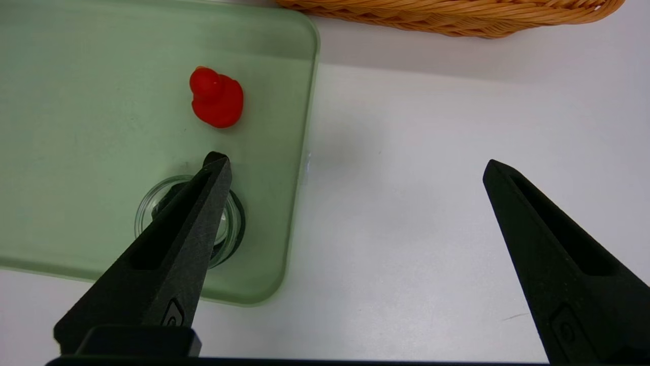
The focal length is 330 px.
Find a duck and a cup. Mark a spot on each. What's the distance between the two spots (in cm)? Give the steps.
Duck: pixel (217, 98), depth ≈ 27.8 cm
Cup: pixel (233, 219), depth ≈ 25.4 cm
Difference across the image ≈ 10.2 cm
Depth difference = 27.8 - 25.4 = 2.4 cm
Total distance = √(difference across the image² + depth difference²) = √(10.2² + 2.4²) = 10.5 cm
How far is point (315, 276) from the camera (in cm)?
29.1
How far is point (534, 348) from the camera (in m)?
0.28
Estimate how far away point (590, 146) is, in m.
0.29
